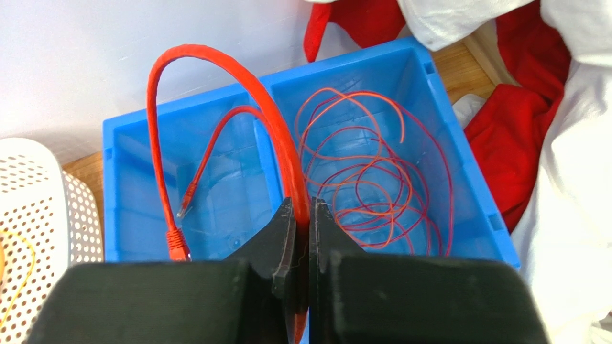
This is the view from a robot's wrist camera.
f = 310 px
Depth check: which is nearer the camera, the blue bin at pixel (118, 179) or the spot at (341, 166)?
The blue bin at pixel (118, 179).

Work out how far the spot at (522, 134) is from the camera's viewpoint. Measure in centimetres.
Approx. 27.7 centimetres.

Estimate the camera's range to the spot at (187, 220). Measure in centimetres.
Approx. 36.1 centimetres.

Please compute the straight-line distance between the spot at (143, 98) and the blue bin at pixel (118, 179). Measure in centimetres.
Approx. 11.8 centimetres.

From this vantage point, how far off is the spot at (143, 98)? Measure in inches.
Approx. 13.7 inches.

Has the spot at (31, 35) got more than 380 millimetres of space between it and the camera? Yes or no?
No.

